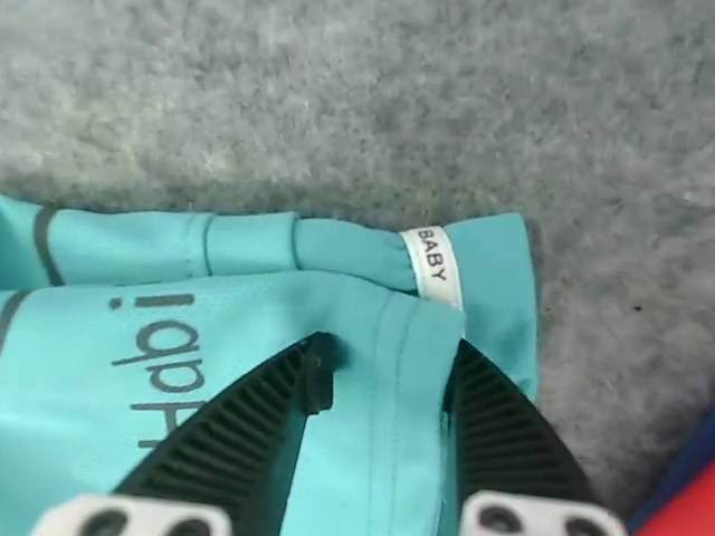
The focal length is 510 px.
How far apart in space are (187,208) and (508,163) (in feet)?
0.283

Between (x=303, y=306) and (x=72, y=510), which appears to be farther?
(x=303, y=306)

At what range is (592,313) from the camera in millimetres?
147

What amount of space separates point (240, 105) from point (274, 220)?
1.17 inches

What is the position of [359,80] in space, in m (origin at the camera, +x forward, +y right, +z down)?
(0.122, 0.001, -0.044)

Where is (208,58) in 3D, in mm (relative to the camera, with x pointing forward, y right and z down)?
(123, -35, -50)

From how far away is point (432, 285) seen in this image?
127 millimetres

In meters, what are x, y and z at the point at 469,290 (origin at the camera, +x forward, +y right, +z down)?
(0.129, 0.030, 0.007)

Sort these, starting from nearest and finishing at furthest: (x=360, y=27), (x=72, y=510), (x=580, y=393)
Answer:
(x=72, y=510) < (x=360, y=27) < (x=580, y=393)

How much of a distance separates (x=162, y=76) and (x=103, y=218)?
4.0cm

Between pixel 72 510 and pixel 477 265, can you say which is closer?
pixel 72 510

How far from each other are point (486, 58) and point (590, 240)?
0.056 m

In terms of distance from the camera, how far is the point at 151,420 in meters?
0.139

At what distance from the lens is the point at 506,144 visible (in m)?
0.129

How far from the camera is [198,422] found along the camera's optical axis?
9.5 centimetres

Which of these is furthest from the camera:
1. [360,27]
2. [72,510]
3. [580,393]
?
[580,393]

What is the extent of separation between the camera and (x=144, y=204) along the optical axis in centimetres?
13.9

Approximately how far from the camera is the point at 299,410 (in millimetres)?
111

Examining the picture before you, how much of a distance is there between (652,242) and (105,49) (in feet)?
0.491

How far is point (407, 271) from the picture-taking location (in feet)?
0.420

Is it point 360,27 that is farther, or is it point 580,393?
point 580,393

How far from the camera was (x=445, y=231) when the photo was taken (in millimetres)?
129

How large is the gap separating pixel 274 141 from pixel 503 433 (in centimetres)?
8.6
